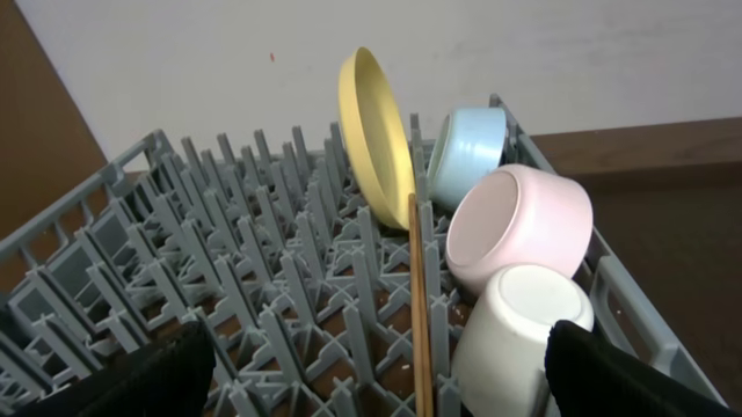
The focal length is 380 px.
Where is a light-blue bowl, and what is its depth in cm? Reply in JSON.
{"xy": [470, 144], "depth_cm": 34.0}
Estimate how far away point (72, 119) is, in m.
0.611
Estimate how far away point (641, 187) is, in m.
0.448
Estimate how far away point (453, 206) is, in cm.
36.7
